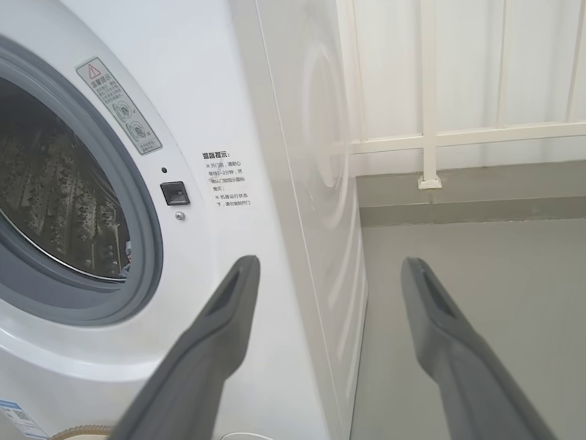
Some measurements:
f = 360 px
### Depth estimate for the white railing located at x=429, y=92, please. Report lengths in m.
0.858 metres

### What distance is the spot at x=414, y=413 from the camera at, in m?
0.550 metres

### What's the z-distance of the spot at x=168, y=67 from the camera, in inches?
9.5 inches

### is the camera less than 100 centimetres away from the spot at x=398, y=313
yes

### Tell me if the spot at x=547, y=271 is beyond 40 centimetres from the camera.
yes

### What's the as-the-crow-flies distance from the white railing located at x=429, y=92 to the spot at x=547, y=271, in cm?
49.2 centimetres

